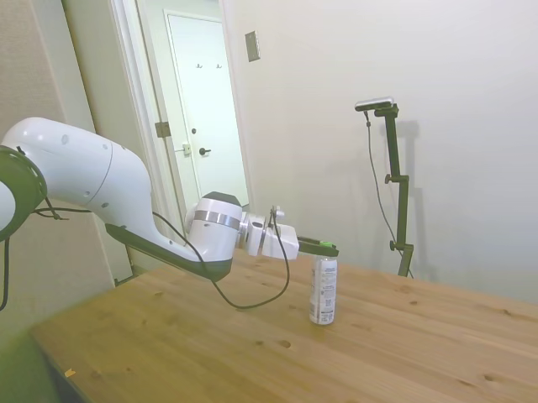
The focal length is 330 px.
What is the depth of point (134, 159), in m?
0.519
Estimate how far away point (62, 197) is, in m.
0.467
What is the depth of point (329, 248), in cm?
75.3
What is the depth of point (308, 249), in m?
0.746
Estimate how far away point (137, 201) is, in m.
0.516
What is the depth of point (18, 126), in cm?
42.8
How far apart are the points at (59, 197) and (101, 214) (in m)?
0.063
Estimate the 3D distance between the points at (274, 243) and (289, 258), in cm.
4.4
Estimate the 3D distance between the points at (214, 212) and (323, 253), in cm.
27.1
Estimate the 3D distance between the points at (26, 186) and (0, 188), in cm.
2.9
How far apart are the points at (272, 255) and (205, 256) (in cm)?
14.1
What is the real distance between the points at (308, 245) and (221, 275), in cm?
21.5
